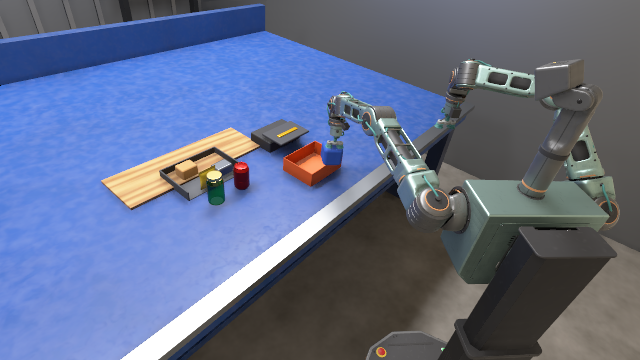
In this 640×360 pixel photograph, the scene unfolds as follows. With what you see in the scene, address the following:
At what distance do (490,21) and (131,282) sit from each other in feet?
9.599

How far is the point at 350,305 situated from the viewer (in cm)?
214.9

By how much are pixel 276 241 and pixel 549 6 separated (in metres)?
2.537

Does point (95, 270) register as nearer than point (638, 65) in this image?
Yes

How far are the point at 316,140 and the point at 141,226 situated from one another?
934 mm

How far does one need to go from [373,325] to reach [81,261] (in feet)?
4.975

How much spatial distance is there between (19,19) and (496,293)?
15.105 feet

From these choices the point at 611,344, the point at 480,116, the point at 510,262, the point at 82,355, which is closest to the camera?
the point at 510,262

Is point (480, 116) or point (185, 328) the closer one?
point (185, 328)

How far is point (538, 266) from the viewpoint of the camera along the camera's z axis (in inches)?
31.45

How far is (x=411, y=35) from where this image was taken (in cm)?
318.4

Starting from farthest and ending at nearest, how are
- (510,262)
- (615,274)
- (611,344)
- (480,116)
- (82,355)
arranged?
(480,116), (615,274), (611,344), (82,355), (510,262)

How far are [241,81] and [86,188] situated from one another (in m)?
1.244

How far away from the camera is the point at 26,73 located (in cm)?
208.6

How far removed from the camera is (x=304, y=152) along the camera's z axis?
67.36 inches

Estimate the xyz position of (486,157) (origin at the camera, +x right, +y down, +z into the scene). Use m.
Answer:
(1.490, -0.201, 3.216)

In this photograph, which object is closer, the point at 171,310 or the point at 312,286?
the point at 171,310

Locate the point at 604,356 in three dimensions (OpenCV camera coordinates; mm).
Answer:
(1619, 1005, 2045)

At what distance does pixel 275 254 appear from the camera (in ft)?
4.020

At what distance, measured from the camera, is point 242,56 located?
274.8 centimetres

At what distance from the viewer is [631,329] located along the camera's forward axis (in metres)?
2.205

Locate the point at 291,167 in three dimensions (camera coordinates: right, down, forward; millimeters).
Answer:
(-126, -55, 1593)

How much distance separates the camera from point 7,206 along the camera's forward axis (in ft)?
4.290
